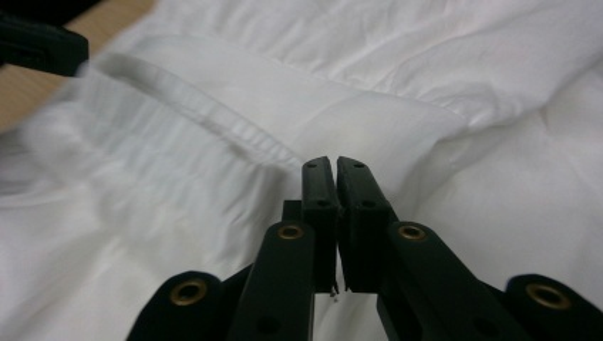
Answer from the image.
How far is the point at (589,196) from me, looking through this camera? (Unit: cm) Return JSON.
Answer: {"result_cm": 14.5}
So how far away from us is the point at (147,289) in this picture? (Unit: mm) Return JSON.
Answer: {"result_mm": 178}
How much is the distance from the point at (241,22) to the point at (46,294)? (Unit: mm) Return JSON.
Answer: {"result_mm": 272}
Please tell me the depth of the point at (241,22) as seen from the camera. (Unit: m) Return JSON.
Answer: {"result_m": 0.307}
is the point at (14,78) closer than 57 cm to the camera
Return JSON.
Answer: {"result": true}
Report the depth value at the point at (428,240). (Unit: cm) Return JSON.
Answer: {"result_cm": 7.0}
